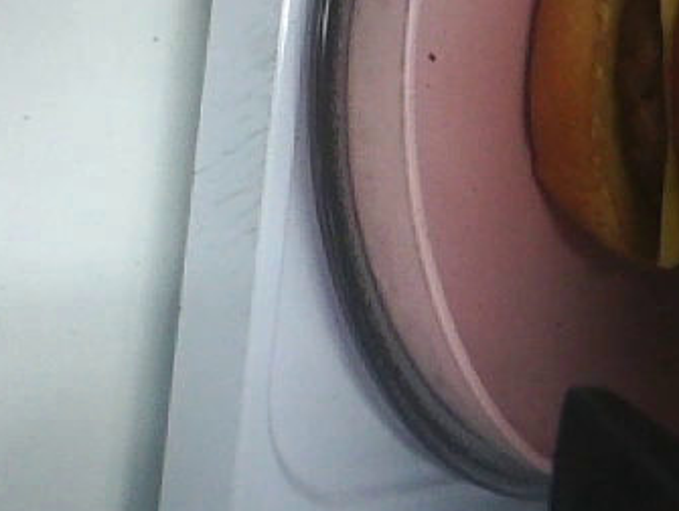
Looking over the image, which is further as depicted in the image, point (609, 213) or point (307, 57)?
point (609, 213)

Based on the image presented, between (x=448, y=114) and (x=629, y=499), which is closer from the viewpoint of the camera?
(x=629, y=499)

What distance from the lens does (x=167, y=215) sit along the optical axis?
0.253 metres

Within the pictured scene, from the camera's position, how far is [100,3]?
0.240 metres

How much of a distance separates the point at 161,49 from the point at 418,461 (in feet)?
0.435

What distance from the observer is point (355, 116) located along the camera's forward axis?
0.224m

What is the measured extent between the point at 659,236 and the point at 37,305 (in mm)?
157

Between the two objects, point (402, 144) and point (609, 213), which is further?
point (609, 213)

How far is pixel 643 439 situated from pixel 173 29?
17.8 cm

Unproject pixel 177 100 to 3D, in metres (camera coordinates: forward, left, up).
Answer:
(0.254, 0.041, 0.039)

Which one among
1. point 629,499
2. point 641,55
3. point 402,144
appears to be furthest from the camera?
point 641,55

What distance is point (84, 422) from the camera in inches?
9.63

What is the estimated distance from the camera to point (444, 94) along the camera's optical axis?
0.852ft

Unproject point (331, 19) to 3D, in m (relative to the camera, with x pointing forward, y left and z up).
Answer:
(0.222, 0.002, 0.052)

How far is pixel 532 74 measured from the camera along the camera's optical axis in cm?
27.6

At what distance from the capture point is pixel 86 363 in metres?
0.242

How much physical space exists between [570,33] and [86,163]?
12.8cm

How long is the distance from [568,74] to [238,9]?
0.091m

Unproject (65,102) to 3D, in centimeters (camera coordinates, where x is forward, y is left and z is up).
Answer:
(23.4, 6.5, 3.6)

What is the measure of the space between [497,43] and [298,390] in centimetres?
10.5

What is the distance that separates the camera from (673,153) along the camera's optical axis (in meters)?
0.251

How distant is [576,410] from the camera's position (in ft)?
0.399

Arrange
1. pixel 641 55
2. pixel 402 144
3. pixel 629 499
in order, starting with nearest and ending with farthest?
1. pixel 629 499
2. pixel 402 144
3. pixel 641 55
